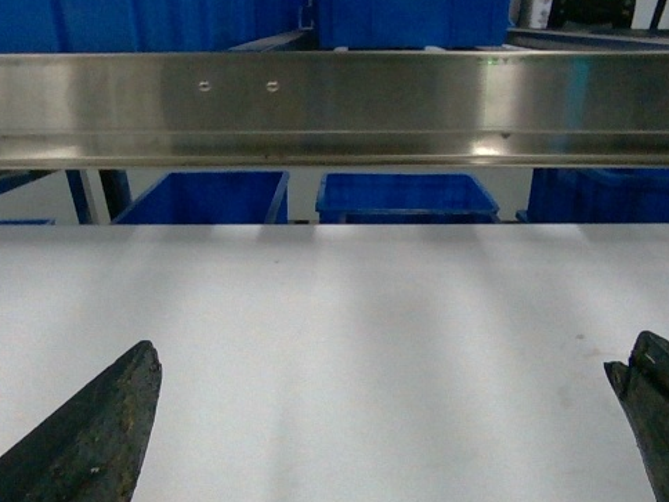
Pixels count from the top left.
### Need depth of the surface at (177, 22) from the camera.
The surface at (177, 22) sits about 0.483 meters away.

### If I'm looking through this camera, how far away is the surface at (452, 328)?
0.435 meters.

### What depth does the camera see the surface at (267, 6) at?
Maybe 0.886 meters.

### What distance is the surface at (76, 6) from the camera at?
I'd estimate 0.455 meters.

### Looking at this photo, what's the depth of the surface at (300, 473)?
0.325 meters.

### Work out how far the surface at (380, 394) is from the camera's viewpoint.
Close to 0.377 meters.

